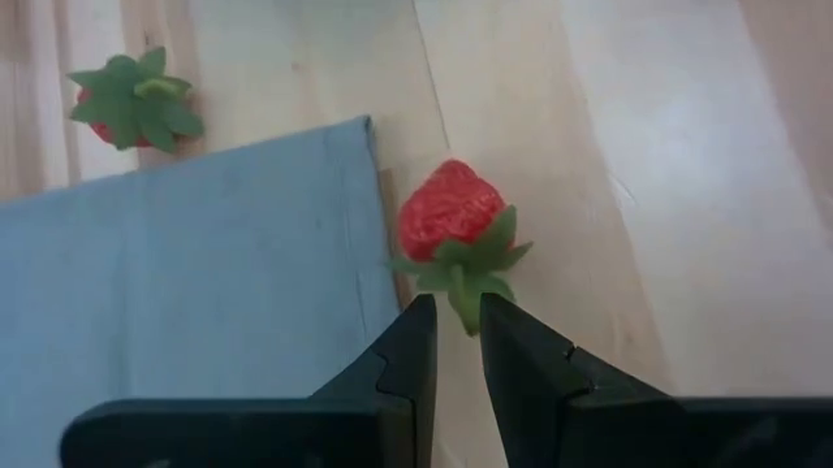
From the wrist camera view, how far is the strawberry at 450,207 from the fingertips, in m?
about 0.026 m
